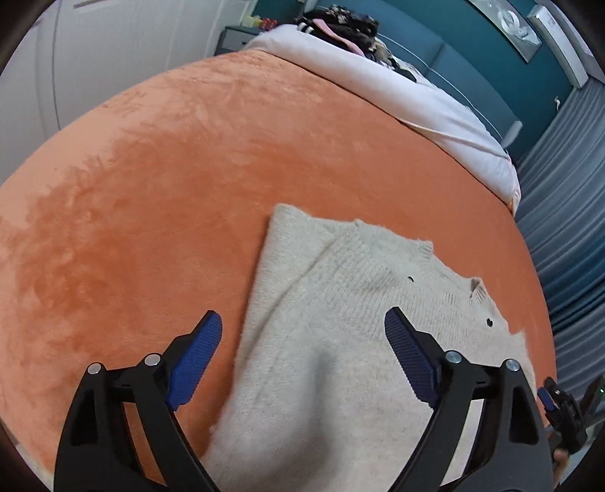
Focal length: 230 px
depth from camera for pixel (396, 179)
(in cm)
40.4cm

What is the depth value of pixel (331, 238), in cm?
22.3cm

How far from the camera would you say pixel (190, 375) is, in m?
0.073m

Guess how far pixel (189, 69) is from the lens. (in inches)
13.9in

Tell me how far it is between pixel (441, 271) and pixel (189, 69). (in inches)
24.2in

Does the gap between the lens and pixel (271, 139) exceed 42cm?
no

